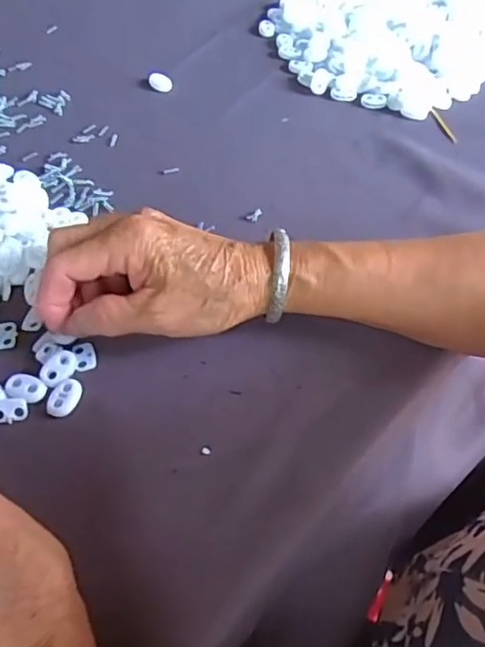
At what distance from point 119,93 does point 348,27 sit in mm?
224

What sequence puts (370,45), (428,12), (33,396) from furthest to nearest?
(428,12)
(370,45)
(33,396)

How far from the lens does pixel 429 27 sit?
551mm

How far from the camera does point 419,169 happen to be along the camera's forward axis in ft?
1.472

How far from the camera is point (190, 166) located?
0.457m

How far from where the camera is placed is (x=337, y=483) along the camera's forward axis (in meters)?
0.309

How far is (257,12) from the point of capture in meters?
0.600

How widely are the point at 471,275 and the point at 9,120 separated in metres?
0.384

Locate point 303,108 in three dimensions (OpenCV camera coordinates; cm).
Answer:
(5.4, -18.6, 50.2)

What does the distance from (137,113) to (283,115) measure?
0.399 ft

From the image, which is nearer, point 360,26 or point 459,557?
point 459,557

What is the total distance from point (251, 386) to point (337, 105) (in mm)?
288

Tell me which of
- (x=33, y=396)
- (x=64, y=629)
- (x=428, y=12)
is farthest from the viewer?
(x=428, y=12)

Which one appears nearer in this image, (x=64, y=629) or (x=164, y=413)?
(x=64, y=629)

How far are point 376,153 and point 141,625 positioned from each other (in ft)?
1.195

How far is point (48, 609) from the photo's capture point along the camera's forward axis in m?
0.226

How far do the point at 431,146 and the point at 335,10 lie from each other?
0.655 feet

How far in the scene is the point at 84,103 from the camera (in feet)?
1.666

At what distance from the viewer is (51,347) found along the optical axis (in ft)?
1.167

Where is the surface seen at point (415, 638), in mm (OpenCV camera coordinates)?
(87, 157, 285)

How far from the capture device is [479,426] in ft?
1.318

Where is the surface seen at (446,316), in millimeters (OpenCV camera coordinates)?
(117, -4, 326)

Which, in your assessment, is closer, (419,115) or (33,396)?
(33,396)
